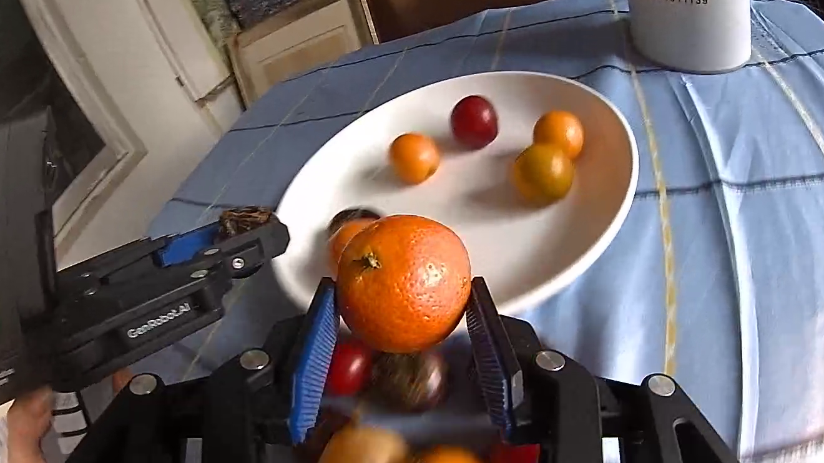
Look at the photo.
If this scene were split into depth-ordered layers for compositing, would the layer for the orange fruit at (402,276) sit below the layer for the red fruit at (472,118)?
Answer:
No
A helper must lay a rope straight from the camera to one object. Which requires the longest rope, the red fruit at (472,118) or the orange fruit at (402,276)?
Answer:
The red fruit
